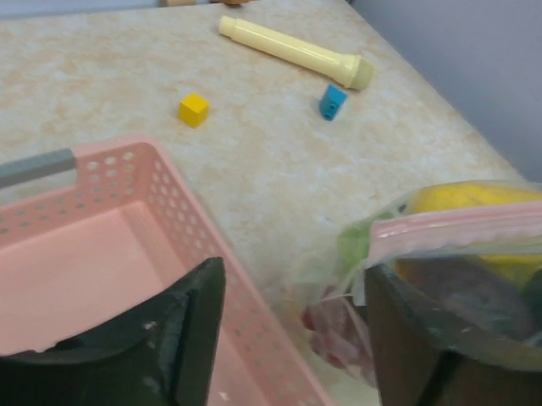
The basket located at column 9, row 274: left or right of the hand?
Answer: left
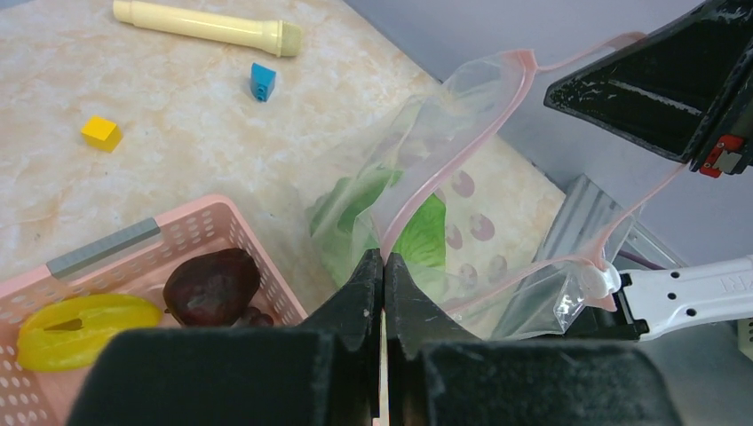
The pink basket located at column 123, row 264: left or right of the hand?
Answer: left
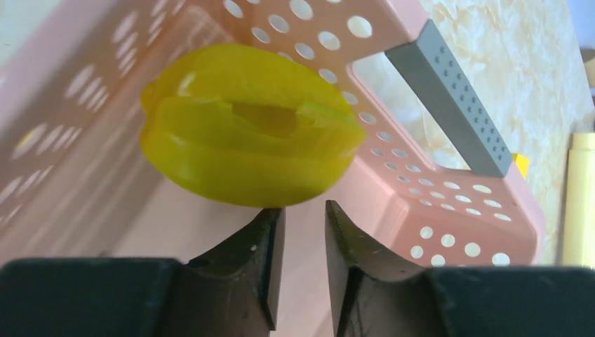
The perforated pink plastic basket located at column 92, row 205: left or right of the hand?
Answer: left
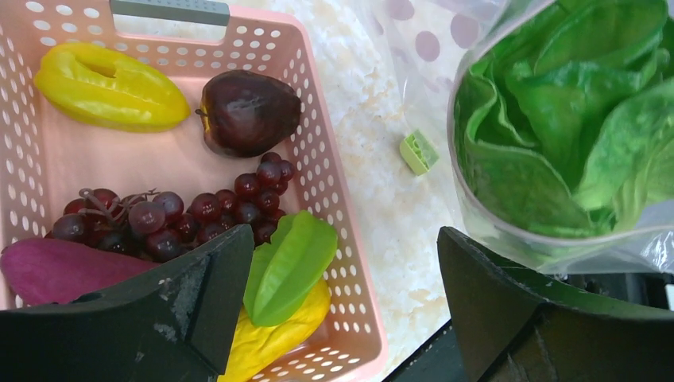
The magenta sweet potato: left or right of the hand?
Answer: left
